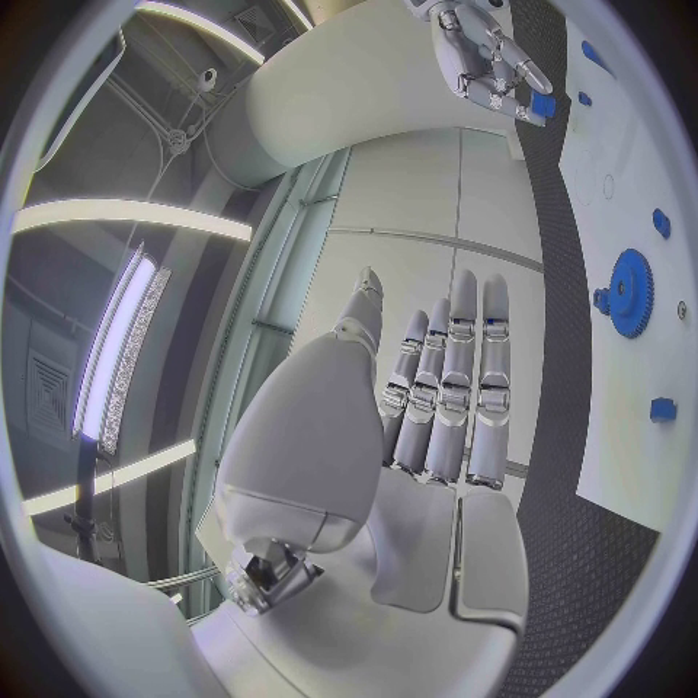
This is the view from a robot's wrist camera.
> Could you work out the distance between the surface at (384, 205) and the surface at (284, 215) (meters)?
~1.143 m
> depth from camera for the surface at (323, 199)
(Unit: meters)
~1.778 m
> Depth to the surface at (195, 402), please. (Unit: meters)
~1.493 m
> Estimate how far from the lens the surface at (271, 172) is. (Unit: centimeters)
~139.9 cm
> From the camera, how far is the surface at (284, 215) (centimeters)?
~174.7 cm
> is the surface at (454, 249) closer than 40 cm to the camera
No
